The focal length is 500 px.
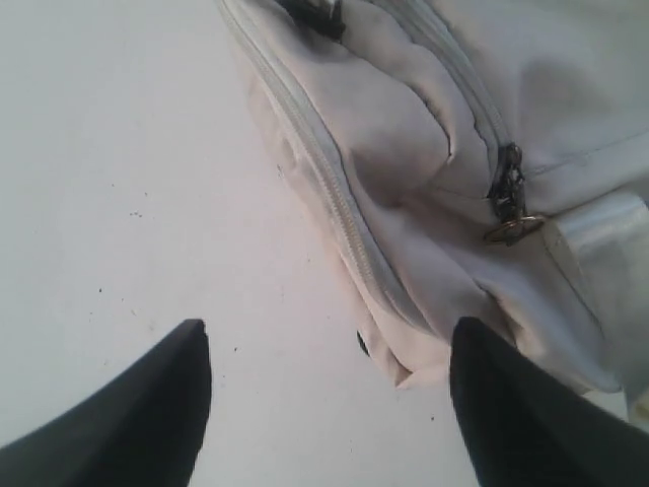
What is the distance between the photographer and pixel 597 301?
20.7cm

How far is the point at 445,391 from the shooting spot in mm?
313

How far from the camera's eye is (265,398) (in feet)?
1.04

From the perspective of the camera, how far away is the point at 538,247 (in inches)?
8.78

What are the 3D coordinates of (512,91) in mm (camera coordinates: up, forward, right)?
(59, 231, 87)

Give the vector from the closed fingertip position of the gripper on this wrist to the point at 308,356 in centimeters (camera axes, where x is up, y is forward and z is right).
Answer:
(-5.6, 20.3, -1.1)

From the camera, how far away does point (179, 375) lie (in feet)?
0.32

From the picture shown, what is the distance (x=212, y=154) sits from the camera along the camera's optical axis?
367 mm

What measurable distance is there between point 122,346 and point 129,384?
0.908ft

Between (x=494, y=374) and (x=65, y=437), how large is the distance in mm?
71

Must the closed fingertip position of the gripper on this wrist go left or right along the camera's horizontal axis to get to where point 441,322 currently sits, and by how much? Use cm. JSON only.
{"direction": "right", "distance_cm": 4.6}

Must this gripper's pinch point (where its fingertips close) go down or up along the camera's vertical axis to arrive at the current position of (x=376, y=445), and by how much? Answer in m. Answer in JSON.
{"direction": "down", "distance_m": 0.105}

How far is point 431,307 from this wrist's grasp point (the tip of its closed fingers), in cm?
9.0

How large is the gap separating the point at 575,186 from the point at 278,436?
222mm

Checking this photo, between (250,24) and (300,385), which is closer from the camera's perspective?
(250,24)

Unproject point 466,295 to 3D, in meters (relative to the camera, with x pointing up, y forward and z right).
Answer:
(-0.031, 0.205, 0.059)

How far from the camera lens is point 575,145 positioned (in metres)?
0.23

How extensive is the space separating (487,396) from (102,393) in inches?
2.74

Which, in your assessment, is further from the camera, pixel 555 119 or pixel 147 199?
pixel 147 199

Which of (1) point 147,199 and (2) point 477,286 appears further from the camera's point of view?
(1) point 147,199

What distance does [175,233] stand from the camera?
0.35 meters

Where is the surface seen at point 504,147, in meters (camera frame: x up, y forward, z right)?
(0.033, 0.226, 0.082)

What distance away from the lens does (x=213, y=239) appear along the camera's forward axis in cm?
35.0

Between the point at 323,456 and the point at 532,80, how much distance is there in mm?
240

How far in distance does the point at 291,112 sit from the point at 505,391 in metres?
0.14
